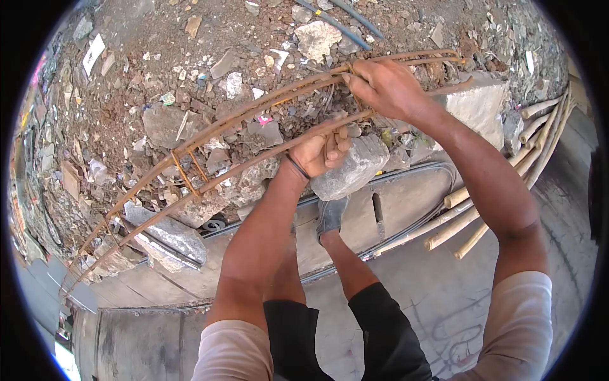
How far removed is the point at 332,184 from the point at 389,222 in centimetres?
55.4

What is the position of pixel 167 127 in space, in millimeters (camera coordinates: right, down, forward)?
(-261, -127, 280)

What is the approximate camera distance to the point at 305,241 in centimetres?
80.3

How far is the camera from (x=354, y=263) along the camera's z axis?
0.548m

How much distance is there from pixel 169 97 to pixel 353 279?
24.31 inches

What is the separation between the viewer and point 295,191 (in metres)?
0.342

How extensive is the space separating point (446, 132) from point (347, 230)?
0.691m

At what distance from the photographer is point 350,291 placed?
515 millimetres

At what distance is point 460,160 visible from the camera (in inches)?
7.60

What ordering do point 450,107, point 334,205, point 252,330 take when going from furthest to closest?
point 334,205
point 450,107
point 252,330

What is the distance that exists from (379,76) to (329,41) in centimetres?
11.0

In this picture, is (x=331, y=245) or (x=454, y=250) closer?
(x=331, y=245)

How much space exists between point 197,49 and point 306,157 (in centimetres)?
27.1

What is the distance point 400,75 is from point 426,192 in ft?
2.433

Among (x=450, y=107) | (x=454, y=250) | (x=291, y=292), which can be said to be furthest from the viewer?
(x=454, y=250)

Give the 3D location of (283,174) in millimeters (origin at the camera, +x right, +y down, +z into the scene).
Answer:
(-41, -36, 335)

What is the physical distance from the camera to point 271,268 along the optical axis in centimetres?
29.5

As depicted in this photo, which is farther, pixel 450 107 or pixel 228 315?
pixel 450 107

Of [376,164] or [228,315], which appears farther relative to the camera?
[376,164]

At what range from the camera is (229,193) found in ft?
1.548

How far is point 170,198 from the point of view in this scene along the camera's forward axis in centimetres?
42.3

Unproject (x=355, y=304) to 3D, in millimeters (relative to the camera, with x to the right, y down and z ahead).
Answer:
(139, 317, 494)

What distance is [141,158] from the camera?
12.06 inches
